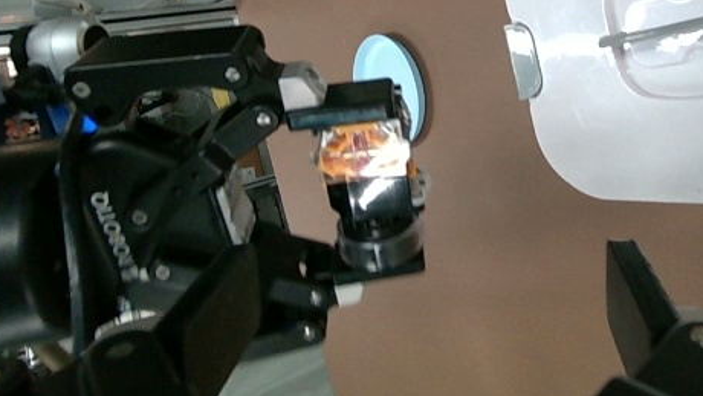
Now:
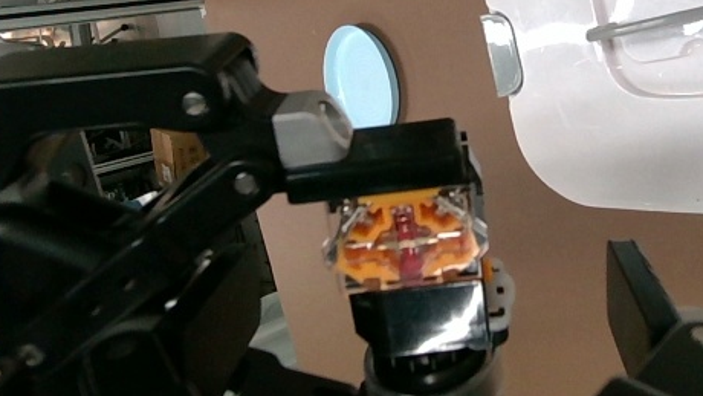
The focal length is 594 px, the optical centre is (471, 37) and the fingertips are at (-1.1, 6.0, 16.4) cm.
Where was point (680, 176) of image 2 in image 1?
[684, 170]
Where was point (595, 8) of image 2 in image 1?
[607, 19]
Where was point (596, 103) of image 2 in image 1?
[608, 104]
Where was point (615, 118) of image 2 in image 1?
[625, 117]
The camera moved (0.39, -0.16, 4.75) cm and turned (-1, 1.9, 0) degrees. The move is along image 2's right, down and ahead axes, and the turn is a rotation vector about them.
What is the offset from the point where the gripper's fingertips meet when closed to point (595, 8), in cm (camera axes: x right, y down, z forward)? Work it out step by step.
Match in image 1: (607, 19)
Lens distortion: small
With the camera's turn undone = (607, 19) rotated by (1, -1.9, 0) degrees = (587, 9)
Parallax in x = 587 − 595 = -8 px, too small to triangulate
Depth ≈ 39.2 cm
Right of the camera = (x − centre x) × depth / focal length = (595 − 471) × 39.2 / 594 = 8.2 cm
Down from the camera = (y − centre y) × depth / focal length = (8 − 37) × 39.2 / 594 = -1.9 cm
From the fingertips = (right, down, depth) − fingertips = (8.2, -1.9, 39.2) − (-1.1, 6.0, 16.4) = (9.3, -7.9, 22.8) cm
Between the fingers? no
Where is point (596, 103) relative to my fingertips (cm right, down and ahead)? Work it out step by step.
Match in image 1: (608, 104)
Lens distortion: small, but the shift is too small to rely on once the turn is undone
Depth ≈ 40.3 cm
Right of the camera = (x − centre x) × depth / focal length = (596 − 471) × 40.3 / 594 = 8.5 cm
Down from the camera = (y − centre y) × depth / focal length = (103 − 37) × 40.3 / 594 = 4.5 cm
From the fingertips = (right, down, depth) − fingertips = (8.5, 4.5, 40.3) − (-1.1, 6.0, 16.4) = (9.6, -1.5, 23.9) cm
Between the fingers? no
